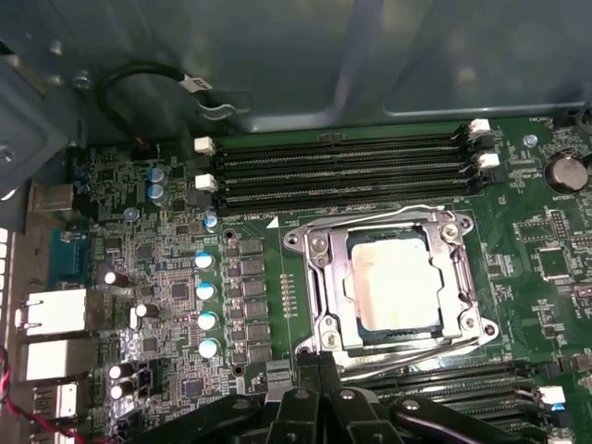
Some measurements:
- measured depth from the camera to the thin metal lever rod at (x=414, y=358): 7.0 in
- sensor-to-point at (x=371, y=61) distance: 6.4 in
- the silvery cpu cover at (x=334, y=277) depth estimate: 7.1 in
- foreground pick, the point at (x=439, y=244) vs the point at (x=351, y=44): the point at (x=351, y=44)
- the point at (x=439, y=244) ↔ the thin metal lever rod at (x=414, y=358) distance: 2.3 in
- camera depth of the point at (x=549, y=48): 6.5 in
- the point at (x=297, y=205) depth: 7.6 in
